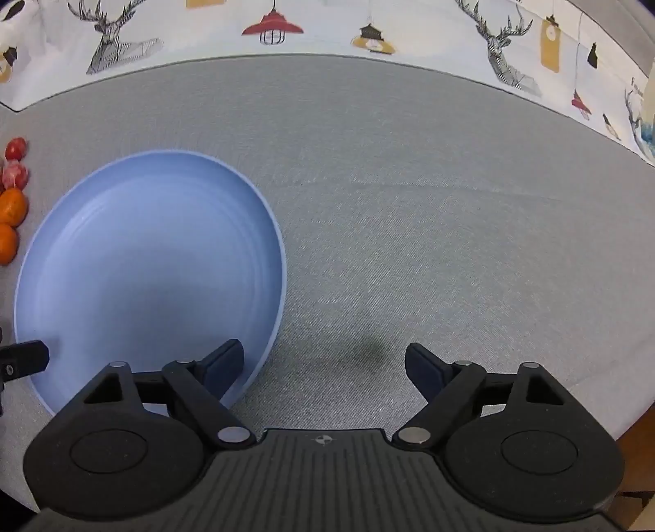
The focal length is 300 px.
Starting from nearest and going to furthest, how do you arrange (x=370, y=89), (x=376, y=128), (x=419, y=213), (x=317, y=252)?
(x=317, y=252)
(x=419, y=213)
(x=376, y=128)
(x=370, y=89)

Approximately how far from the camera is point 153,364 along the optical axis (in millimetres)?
153

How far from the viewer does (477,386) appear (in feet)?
0.248

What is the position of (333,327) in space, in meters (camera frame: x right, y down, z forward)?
(0.005, 0.032, 0.180)

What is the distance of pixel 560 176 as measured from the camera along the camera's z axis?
0.932 ft

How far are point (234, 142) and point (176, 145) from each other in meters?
0.052

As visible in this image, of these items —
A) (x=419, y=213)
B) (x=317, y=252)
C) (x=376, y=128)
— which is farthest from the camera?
(x=376, y=128)

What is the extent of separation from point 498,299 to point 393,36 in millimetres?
383

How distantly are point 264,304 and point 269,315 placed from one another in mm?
10

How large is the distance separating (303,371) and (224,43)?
390mm

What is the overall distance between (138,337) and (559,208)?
15.71 inches

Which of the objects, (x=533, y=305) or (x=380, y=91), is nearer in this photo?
(x=533, y=305)

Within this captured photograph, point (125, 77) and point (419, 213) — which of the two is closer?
point (419, 213)

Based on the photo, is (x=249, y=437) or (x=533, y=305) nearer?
(x=249, y=437)

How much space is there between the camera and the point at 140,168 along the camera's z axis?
0.186 meters

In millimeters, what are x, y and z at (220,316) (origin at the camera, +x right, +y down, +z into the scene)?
(-61, 25, 170)

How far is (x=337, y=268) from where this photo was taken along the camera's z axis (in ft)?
0.641

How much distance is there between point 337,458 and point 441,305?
16.4 cm

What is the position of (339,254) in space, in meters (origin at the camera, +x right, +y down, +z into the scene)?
(0.009, -0.013, 0.200)

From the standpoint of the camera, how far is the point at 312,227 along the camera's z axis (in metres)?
0.205

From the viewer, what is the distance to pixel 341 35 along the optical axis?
32.1 cm

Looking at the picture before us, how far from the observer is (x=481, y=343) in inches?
7.36

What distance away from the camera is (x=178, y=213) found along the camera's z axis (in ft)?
0.628
